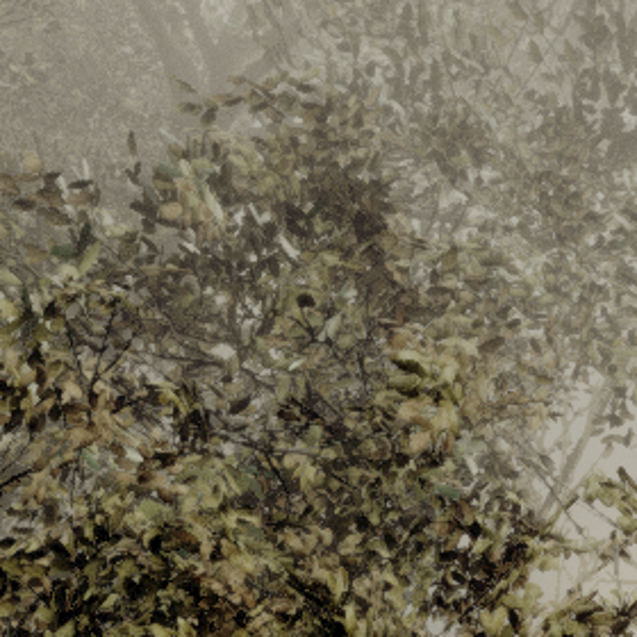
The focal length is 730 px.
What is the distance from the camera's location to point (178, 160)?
4.92 m

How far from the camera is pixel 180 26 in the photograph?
10.1 m

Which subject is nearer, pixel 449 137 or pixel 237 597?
pixel 237 597

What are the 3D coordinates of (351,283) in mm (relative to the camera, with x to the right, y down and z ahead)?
(241, -221, 4728)

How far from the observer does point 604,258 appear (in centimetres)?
604

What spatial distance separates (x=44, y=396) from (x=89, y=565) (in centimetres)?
63

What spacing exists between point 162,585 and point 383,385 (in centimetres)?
213

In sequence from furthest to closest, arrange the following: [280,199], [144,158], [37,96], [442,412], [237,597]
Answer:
[144,158] > [37,96] > [280,199] > [237,597] > [442,412]

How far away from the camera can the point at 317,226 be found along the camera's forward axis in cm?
418

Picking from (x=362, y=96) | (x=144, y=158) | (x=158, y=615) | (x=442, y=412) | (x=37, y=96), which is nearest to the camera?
(x=442, y=412)

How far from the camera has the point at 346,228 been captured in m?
4.87

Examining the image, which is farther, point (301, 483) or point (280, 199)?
point (280, 199)

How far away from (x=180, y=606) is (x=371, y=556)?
2.35 feet

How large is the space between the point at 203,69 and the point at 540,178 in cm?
895

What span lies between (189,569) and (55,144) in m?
7.48

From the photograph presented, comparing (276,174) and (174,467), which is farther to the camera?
(276,174)

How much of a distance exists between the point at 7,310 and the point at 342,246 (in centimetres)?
192

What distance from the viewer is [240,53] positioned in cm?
1072

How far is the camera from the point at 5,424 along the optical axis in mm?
2597

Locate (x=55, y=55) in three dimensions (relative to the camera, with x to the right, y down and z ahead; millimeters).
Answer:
(-3411, -3531, 10788)

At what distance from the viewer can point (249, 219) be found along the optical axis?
16.6ft

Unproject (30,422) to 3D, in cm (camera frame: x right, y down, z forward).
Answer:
(-88, 33, 251)

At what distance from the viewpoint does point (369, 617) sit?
176 cm
